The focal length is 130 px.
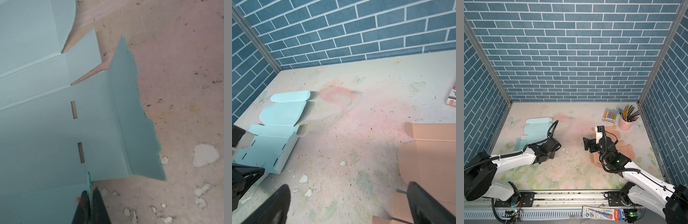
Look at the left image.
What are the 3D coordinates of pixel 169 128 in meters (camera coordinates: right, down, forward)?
(0.053, 0.016, 0.130)

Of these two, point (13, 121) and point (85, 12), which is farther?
point (85, 12)

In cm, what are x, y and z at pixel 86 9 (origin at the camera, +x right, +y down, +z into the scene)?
(-3.4, -12.0, 16.7)

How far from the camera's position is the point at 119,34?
156 millimetres

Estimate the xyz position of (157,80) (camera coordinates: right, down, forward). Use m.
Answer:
(0.044, -0.029, 0.141)

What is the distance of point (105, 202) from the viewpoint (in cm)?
11.9

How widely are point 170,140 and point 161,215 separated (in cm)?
6.2

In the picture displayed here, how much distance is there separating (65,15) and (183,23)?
0.138 m

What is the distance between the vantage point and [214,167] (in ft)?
0.400

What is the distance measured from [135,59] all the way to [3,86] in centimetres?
17.2

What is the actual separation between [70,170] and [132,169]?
0.210 ft

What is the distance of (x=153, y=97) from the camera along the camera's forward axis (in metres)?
0.138

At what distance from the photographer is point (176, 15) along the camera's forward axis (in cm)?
15.5

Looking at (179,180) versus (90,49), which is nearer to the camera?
(179,180)

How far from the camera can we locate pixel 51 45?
160 mm

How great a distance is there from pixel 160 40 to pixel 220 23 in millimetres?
52

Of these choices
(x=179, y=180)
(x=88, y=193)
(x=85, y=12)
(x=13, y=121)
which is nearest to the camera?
(x=88, y=193)

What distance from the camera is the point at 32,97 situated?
147mm

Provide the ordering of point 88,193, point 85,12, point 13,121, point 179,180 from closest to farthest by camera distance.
point 88,193 < point 179,180 < point 13,121 < point 85,12

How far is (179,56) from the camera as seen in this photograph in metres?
0.145

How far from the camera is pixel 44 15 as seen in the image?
17.0 centimetres

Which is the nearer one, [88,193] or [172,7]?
[88,193]

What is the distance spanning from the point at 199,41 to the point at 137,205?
158 mm
